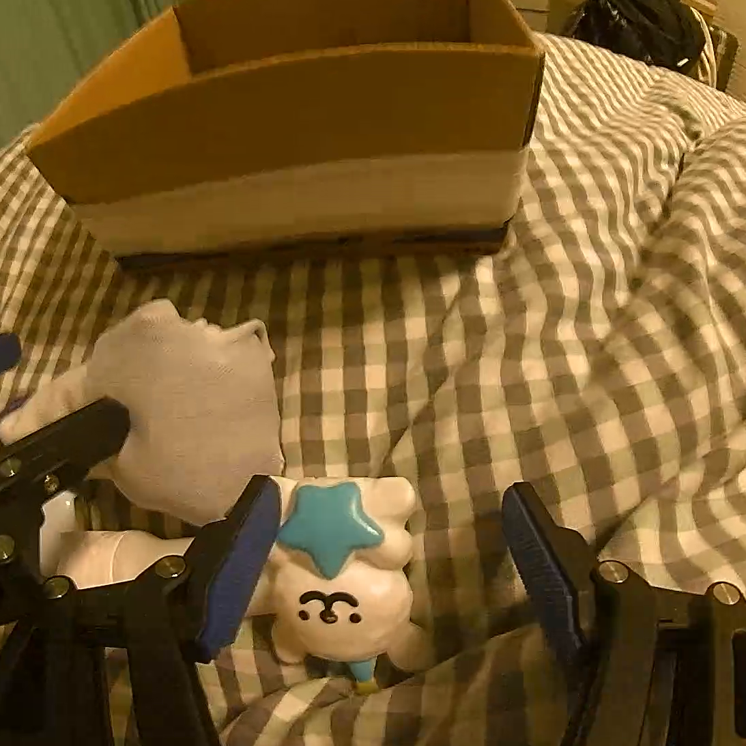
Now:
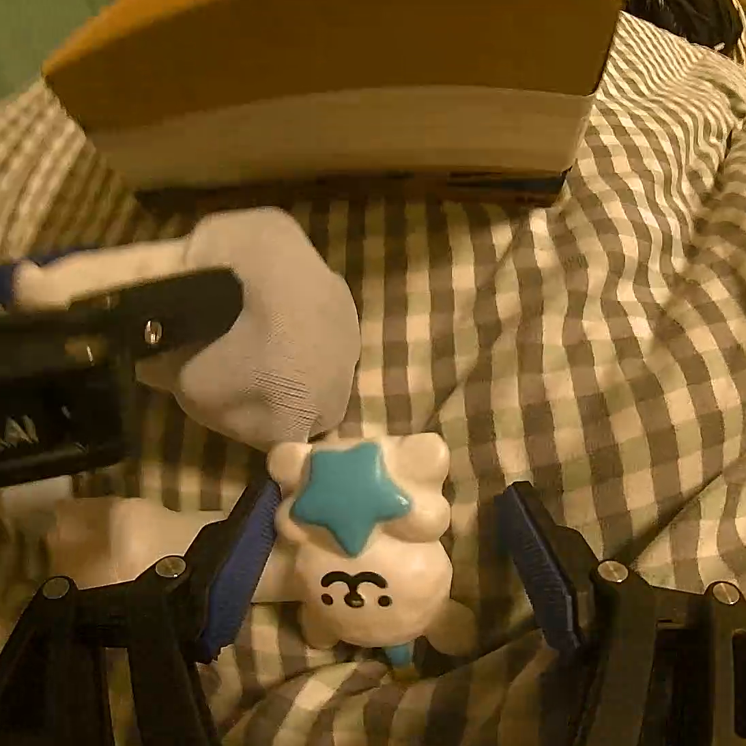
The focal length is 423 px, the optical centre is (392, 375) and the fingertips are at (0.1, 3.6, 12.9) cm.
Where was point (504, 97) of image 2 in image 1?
[444, 162]
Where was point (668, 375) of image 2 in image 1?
[601, 408]
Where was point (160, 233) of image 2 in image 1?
[140, 296]
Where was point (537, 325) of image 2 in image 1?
[475, 368]
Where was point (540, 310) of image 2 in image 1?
[478, 355]
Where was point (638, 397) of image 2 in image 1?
[572, 430]
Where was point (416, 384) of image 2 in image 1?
[374, 428]
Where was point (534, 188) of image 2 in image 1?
[479, 238]
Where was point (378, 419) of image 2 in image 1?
[340, 461]
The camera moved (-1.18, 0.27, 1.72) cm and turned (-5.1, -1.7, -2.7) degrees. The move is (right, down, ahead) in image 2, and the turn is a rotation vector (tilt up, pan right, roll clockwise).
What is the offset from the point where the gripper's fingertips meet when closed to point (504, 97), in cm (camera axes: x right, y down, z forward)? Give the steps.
In image 1: (444, 162)
Lens distortion: too large to triangulate
Estimated depth ≈ 11.7 cm
Right of the camera ≈ 3.8 cm
Down from the camera ≈ -9.4 cm
Offset = (right, down, depth) − fingertips = (3.8, -9.4, 11.7) − (0.1, 3.6, 12.9) = (3.7, -13.0, -1.2) cm
Between the fingers? no
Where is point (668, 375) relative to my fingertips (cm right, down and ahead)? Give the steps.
In image 1: (601, 408)
Lens distortion: too large to triangulate
Estimated depth ≈ 11.0 cm
Right of the camera ≈ 8.5 cm
Down from the camera ≈ 0.0 cm
Offset = (right, down, depth) − fingertips = (8.5, 0.0, 11.0) − (0.1, 3.6, 12.9) = (8.4, -3.6, -1.9) cm
Between the fingers? no
